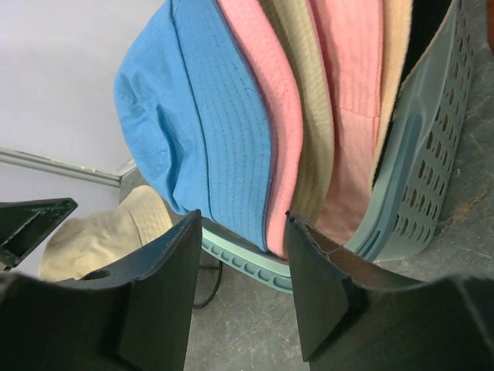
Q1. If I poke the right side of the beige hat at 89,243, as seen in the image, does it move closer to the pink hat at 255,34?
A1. no

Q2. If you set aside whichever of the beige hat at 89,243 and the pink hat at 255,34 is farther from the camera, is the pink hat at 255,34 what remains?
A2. yes

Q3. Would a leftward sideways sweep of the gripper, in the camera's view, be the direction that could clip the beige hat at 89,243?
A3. yes

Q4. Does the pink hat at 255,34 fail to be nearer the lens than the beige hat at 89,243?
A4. no

